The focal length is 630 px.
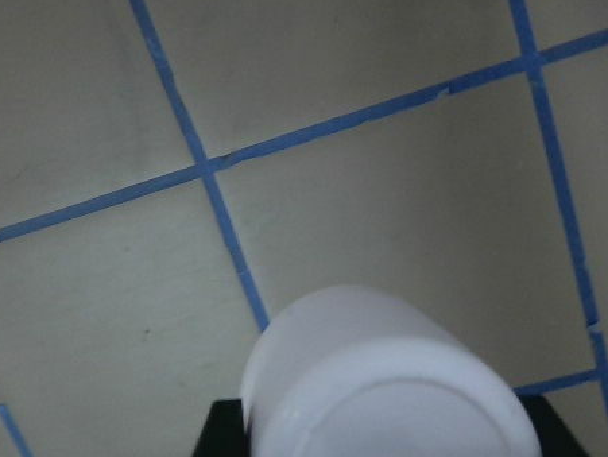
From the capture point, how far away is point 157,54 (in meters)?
0.435

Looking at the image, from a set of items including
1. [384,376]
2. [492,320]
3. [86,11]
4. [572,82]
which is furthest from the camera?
[492,320]

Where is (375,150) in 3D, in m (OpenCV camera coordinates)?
(0.050, -0.055, 0.436)

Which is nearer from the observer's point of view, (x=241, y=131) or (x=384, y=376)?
(x=384, y=376)

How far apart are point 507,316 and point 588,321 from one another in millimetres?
58

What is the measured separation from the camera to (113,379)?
52.9cm

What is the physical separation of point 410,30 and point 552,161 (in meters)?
0.132

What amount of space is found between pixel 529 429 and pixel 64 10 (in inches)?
16.42

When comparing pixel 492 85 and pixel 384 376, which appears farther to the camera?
pixel 492 85

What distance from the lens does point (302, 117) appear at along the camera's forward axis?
435 millimetres

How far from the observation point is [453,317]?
18.46 inches

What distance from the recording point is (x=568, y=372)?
0.471 meters

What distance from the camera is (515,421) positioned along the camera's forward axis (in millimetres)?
130

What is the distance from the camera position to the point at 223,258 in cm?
47.9

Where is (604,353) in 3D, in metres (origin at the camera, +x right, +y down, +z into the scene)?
(0.224, 0.093, 0.462)

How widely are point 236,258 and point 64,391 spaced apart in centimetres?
19.8

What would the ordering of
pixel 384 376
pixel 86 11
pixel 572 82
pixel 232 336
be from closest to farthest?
pixel 384 376, pixel 572 82, pixel 86 11, pixel 232 336

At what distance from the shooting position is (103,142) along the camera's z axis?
0.462 meters

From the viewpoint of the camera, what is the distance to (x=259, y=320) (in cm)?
49.2

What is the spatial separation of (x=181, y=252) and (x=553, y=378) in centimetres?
29.8

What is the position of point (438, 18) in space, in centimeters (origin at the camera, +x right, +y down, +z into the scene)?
(8.8, -13.7, 40.1)

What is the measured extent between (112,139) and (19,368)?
22.0 cm
